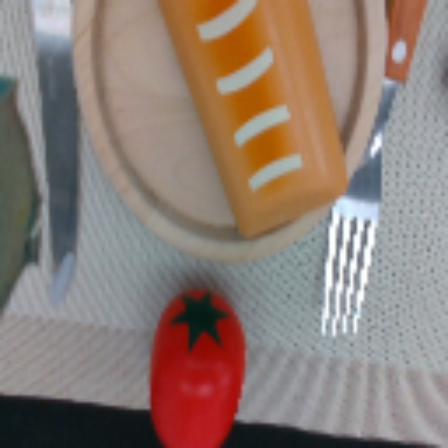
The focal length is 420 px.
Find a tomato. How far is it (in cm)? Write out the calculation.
Position in the image: (197, 358)
Endpoints: (152, 369), (243, 369)
Size in the image = 243 - 152 = 91 px
Real size ≈ 4.4 cm
Depth = focal length · real size / size in the image = 420 · 4.4 / 91 = 20.3 cm
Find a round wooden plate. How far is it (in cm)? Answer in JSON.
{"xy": [145, 131], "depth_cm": 19.1}
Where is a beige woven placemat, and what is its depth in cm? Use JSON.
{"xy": [390, 379], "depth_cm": 24.8}
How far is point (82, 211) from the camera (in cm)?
21.0
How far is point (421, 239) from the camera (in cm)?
21.7
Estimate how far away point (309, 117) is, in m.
0.159
